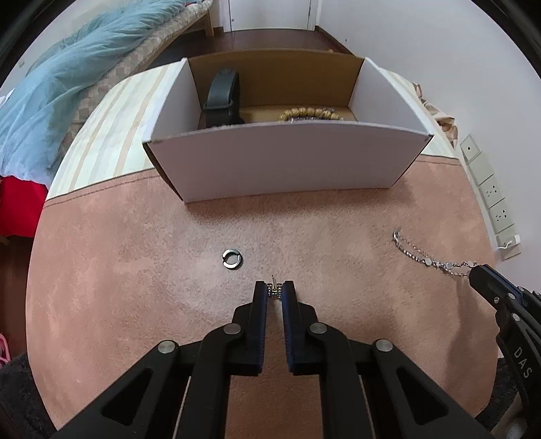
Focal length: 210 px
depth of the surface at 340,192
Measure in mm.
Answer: Looks like 165 mm.
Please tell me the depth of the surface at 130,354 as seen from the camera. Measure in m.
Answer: Roughly 0.108 m from the viewpoint.
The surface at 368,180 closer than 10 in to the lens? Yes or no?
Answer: yes
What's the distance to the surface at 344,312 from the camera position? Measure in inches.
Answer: About 5.0 in from the camera.
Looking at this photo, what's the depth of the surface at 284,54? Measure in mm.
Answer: About 153 mm.
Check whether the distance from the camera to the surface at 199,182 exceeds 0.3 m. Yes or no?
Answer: no
